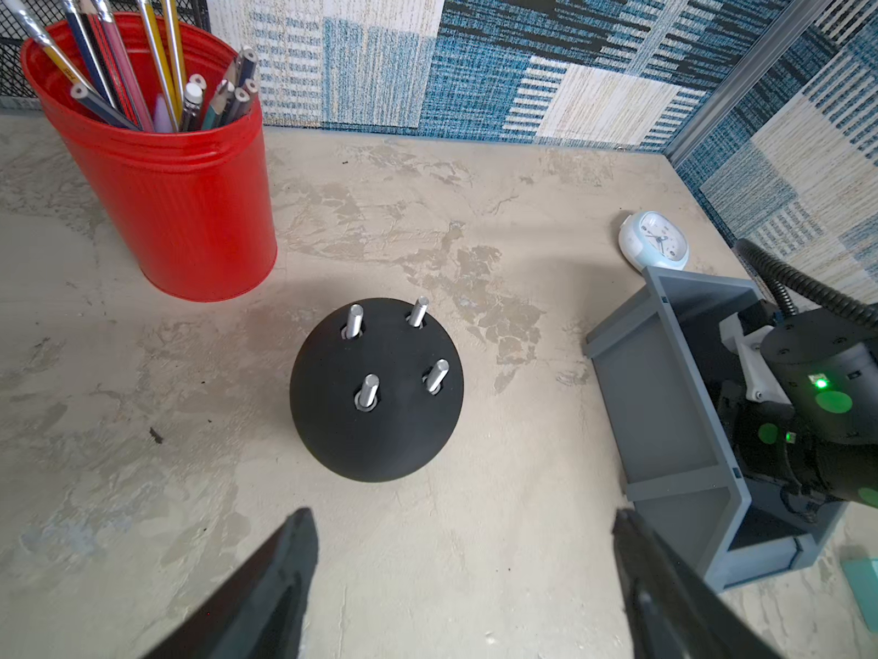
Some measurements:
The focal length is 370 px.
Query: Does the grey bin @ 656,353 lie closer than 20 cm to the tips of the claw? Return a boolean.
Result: False
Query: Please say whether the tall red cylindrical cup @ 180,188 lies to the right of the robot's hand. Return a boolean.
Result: False
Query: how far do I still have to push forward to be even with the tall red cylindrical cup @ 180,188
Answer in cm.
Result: 16.7
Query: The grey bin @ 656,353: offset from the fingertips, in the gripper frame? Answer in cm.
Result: right: 17.2 / down: 9.0 / forward: 22.6
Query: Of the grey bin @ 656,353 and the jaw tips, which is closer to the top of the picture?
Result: The grey bin @ 656,353
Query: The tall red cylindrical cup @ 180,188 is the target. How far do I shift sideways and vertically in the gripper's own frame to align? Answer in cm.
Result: left: 17.1 / up: 5.4
